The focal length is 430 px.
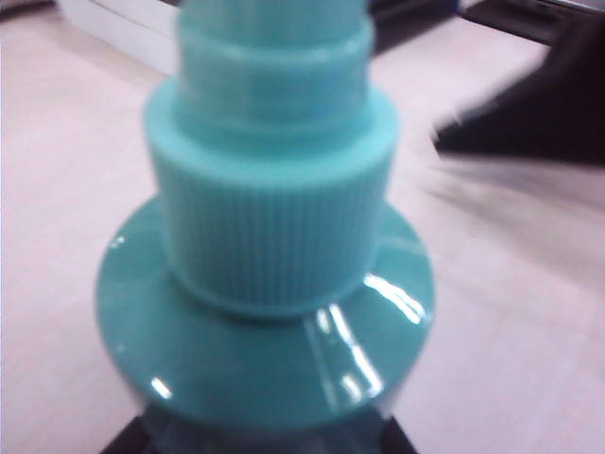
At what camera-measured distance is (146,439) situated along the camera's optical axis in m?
0.079

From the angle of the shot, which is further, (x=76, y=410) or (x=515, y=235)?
(x=515, y=235)

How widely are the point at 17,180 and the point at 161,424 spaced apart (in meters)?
0.165

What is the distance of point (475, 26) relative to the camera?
400mm

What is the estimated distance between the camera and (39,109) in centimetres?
24.1

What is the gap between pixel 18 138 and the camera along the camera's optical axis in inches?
8.65

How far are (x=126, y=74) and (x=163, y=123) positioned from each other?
6.7 cm

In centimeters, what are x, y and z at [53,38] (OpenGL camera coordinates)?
(-18.4, 13.6, -30.8)

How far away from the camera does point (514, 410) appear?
0.138 m

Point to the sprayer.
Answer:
[268, 275]

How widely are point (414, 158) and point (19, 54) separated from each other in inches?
10.56

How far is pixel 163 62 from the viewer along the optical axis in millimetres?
273

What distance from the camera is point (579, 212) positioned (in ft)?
0.701

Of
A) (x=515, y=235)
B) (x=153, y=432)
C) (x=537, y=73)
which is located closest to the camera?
(x=153, y=432)

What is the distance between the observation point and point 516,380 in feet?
0.476

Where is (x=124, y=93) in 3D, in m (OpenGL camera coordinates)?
(-0.112, 0.082, -0.261)

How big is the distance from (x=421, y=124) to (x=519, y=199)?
0.251 feet

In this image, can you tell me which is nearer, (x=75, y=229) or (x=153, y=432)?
(x=153, y=432)
